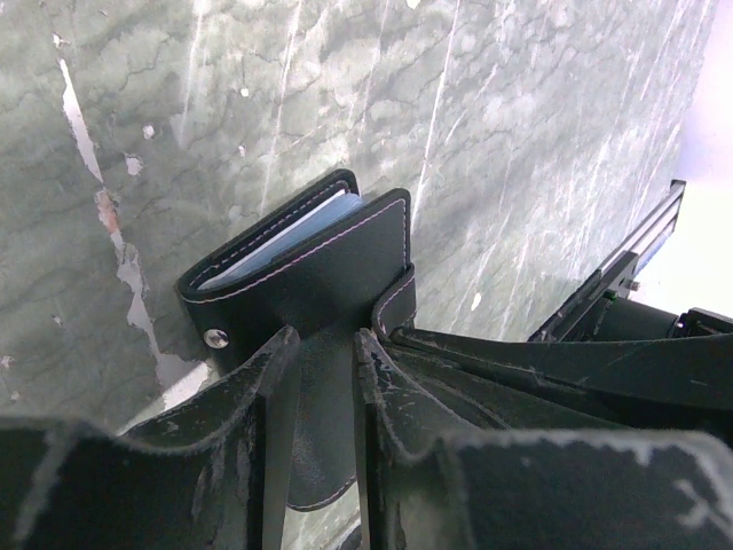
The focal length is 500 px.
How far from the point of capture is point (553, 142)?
29.1cm

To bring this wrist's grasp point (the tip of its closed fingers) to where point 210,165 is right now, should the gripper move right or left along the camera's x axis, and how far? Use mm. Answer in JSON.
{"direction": "left", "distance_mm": 29}

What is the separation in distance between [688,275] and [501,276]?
1.695 feet

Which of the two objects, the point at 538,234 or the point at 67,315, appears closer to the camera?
the point at 67,315

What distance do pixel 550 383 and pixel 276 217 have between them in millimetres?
89

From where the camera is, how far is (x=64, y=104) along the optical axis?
10.0cm

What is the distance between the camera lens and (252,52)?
129mm

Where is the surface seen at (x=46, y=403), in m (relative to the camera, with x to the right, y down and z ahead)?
(-0.077, 0.031, 0.115)

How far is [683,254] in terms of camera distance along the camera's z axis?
668mm

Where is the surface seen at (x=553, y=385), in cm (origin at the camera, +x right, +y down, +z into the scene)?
(4.8, 2.8, 12.8)

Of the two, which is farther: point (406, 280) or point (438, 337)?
point (406, 280)

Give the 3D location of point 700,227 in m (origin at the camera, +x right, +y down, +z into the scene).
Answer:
(0.422, -0.060, 0.640)

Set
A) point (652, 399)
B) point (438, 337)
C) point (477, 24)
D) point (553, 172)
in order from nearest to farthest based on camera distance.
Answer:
point (652, 399)
point (438, 337)
point (477, 24)
point (553, 172)

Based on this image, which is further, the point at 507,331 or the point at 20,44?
the point at 507,331

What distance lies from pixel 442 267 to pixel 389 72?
98 millimetres

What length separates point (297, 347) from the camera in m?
0.148

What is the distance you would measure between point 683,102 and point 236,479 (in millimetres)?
580

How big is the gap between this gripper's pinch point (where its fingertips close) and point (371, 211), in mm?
42

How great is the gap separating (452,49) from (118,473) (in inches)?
7.62

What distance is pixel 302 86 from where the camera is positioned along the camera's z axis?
145 mm

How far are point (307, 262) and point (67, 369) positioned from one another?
2.66 inches

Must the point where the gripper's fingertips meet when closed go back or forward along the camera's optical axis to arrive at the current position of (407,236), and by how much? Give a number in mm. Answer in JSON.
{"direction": "forward", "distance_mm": 28}

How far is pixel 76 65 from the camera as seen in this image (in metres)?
0.099

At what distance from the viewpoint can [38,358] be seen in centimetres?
11.0

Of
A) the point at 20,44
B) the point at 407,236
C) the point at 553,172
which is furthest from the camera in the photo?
the point at 553,172

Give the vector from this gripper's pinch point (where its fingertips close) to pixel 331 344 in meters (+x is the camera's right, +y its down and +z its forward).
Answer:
(0.001, 0.004, 0.015)

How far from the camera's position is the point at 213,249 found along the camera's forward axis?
0.452 feet
